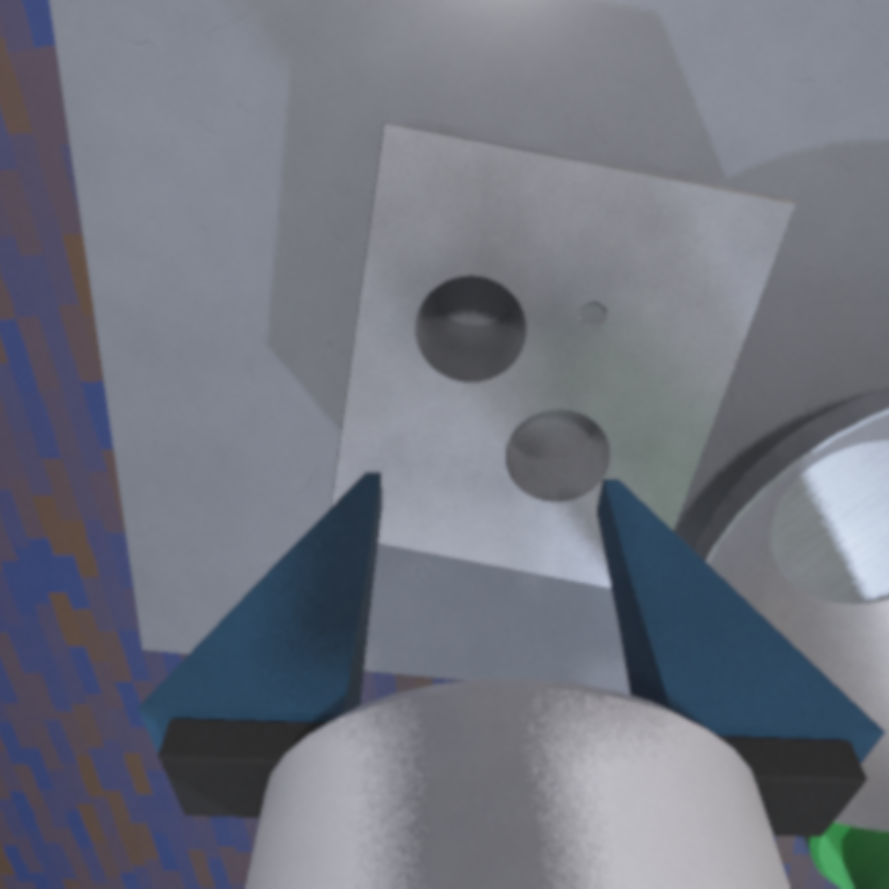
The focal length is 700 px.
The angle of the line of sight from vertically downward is 27°.
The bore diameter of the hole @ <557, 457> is 0.03 m.
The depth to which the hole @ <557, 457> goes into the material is 0.03 m.
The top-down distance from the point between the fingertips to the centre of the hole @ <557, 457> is 0.04 m.
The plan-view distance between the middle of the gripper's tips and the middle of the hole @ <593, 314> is 0.03 m.
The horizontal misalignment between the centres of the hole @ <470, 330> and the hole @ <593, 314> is 0.04 m.
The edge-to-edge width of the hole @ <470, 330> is 0.03 m.
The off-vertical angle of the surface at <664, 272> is 90°.
